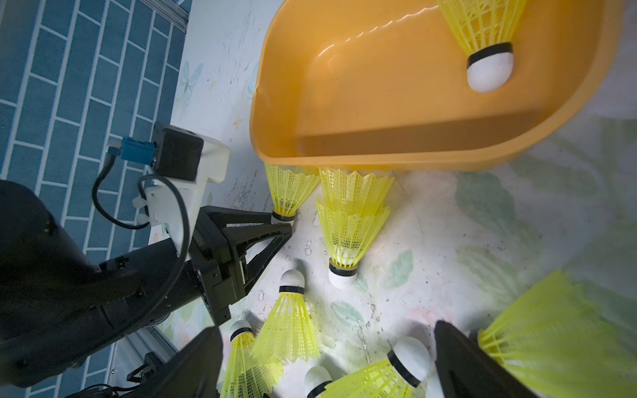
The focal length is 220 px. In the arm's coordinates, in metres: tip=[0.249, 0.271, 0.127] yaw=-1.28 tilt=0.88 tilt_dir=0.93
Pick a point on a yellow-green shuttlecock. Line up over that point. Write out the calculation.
Yellow-green shuttlecock: pixel (551, 340)
Going straight down, the gripper lands at: (404, 295)
Gap right in the image: about 0.083 m
Gap up in the image: about -0.011 m
Image right, in the arm's axes = (cos(yaw), sin(yaw)) = (cos(-1.28), sin(-1.28)) = (0.287, -0.958)
Image up, in the arm's axes = (-sin(yaw), cos(yaw)) = (0.958, 0.287)
Move = gap right * image right + gap up * image up = 0.083 * (0.287, -0.958) + (-0.011) * (0.958, 0.287) = (0.013, -0.083) m
Target = tip + move = (0.249, 0.271) + (0.013, -0.083) = (0.262, 0.188) m
Distance to move = sqrt(0.013^2 + (-0.083)^2) = 0.084 m
Lined up to begin with (within 0.02 m)? 0.084 >= 0.02, so no
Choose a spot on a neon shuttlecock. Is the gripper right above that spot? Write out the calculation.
Neon shuttlecock: pixel (250, 379)
Going straight down, the gripper lands at: (404, 295)
Gap right in the image: about -0.167 m
Gap up in the image: about -0.097 m
Image right, in the arm's axes = (cos(yaw), sin(yaw)) = (cos(-1.28), sin(-1.28)) = (0.287, -0.958)
Image up, in the arm's axes = (-sin(yaw), cos(yaw)) = (0.958, 0.287)
Move = gap right * image right + gap up * image up = -0.167 * (0.287, -0.958) + (-0.097) * (0.958, 0.287) = (-0.141, 0.132) m
Target = tip + move = (0.249, 0.271) + (-0.141, 0.132) = (0.108, 0.403) m
Distance to move = sqrt((-0.141)^2 + 0.132^2) = 0.193 m
Lined up (within 0.02 m)? 0.193 >= 0.02, so no
